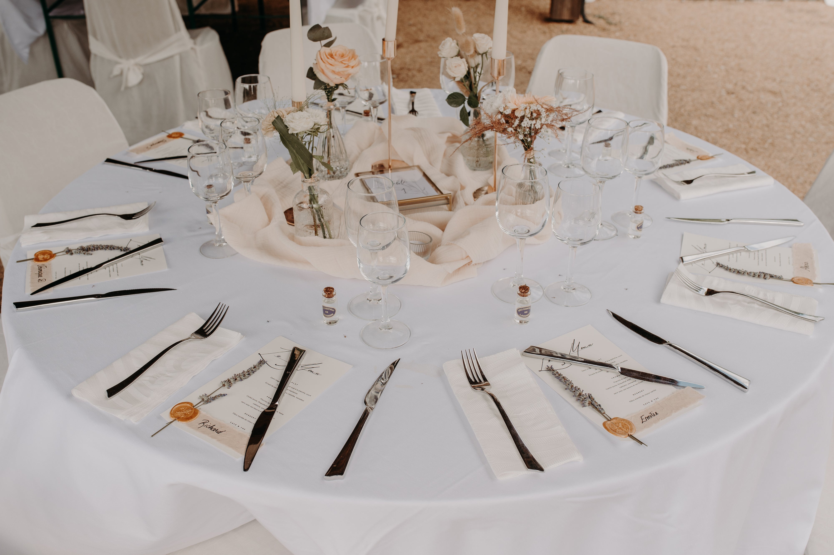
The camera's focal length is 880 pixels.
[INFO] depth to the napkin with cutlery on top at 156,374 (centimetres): 106.7
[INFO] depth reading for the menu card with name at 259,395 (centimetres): 104.5
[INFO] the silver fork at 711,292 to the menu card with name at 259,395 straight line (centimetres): 61.8
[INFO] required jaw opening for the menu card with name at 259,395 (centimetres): 9.1
